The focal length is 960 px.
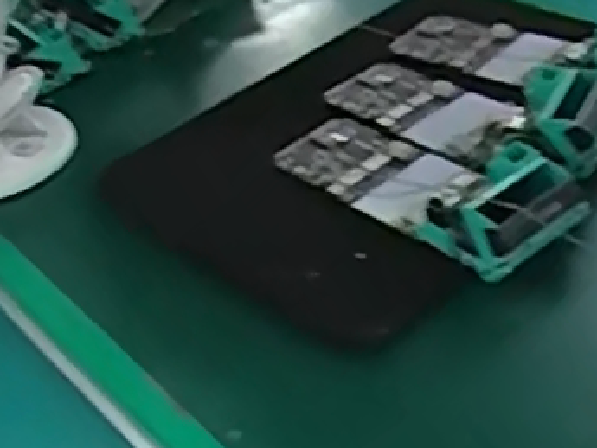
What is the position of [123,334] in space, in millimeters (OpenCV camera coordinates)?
(-104, 66, 570)

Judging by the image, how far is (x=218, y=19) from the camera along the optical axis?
75.1 cm

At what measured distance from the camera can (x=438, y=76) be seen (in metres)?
0.63

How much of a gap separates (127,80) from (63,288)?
161 millimetres

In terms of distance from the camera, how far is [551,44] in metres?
0.64

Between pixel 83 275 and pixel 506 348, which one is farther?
pixel 83 275

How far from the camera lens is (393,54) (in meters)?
0.65

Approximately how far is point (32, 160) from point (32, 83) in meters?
0.06

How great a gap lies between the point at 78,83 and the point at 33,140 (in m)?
0.07

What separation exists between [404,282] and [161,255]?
0.502 ft

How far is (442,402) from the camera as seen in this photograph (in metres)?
0.47

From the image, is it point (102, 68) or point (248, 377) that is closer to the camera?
point (248, 377)

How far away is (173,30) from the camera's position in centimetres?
71.9

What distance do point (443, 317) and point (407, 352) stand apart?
0.03 metres

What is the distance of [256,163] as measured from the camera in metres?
0.58

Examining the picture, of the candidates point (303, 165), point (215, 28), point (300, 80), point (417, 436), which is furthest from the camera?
point (215, 28)

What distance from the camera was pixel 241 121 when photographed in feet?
2.00

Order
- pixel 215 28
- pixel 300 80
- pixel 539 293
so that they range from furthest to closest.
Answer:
pixel 215 28 > pixel 300 80 > pixel 539 293

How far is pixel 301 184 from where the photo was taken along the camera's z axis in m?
0.57

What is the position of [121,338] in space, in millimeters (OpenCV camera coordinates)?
(-105, 68, 570)

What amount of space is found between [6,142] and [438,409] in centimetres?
32.5

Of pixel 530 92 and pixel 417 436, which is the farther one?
pixel 530 92

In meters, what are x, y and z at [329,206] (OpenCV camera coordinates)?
(0.018, -0.010, 0.551)
